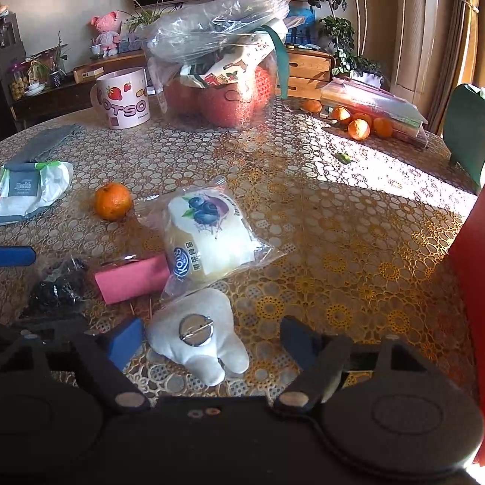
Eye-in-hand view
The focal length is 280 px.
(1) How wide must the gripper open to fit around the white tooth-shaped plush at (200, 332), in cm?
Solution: 4.2 centimeters
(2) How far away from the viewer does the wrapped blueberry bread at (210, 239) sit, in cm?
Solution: 16.9 centimeters
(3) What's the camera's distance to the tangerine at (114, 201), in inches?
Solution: 9.2 inches
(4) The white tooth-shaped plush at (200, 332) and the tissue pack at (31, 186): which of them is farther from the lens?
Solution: the tissue pack
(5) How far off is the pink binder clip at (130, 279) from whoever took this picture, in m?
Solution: 0.178 meters
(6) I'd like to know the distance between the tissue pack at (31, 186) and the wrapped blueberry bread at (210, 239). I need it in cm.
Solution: 23.3 centimeters
